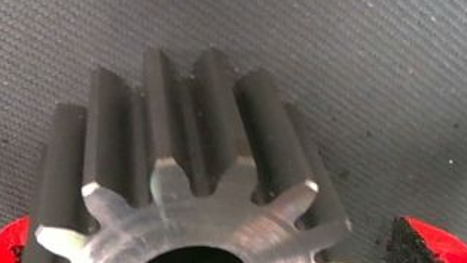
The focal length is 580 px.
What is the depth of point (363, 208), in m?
0.102
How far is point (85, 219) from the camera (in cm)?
7.1
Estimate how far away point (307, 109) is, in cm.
9.0
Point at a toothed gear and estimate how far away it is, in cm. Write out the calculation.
Location: (186, 214)
Edge pixels: (31, 216), (345, 216)
Apparent size = 345 − 31 = 314 px
True size ≈ 3.9 cm
Distance = focal length × true size / apparent size = 580 × 3.9 / 314 = 7.2 cm
